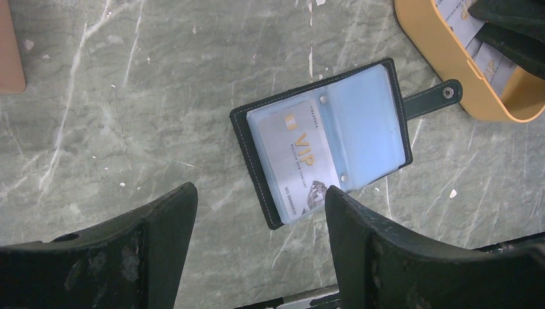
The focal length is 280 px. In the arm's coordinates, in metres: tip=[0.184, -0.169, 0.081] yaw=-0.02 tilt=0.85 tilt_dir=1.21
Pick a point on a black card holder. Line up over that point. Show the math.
Black card holder: at (441, 96)
Spot straight below the gripper: (230, 168)
Offset right in the picture ≈ 0.183 m
Offset up in the picture ≈ 0.063 m
Picture right, in the arm's axes = (cos(yaw), sin(yaw)) = (cos(-0.02), sin(-0.02)) = (1.000, -0.020)
Picture up, in the arm's axes = (-sin(yaw), cos(yaw)) = (0.020, 1.000)
Move = offset right × picture right + offset up × picture up = 0.183 × (1.000, -0.020) + 0.063 × (0.020, 1.000) = (0.184, 0.059) m
Goal = tip + move = (0.184, -0.169) + (0.184, 0.059) = (0.368, -0.110) m
Distance to move = √(0.184² + 0.059²) = 0.193 m
Lined up before moving (within 0.02 m)? 0.193 ≥ 0.02, so no
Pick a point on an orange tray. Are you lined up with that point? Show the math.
Orange tray: at (519, 106)
Spot straight below the gripper: (230, 168)
Offset right in the picture ≈ 0.290 m
Offset up in the picture ≈ 0.058 m
Picture right, in the arm's axes = (cos(yaw), sin(yaw)) = (cos(-0.02), sin(-0.02)) = (1.000, -0.020)
Picture up, in the arm's axes = (-sin(yaw), cos(yaw)) = (0.020, 1.000)
Move = offset right × picture right + offset up × picture up = 0.290 × (1.000, -0.020) + 0.058 × (0.020, 1.000) = (0.291, 0.052) m
Goal = tip + move = (0.184, -0.169) + (0.291, 0.052) = (0.475, -0.117) m
Distance to move = √(0.291² + 0.052²) = 0.296 m
Lined up (within 0.02 m)? 0.296 ≥ 0.02, so no
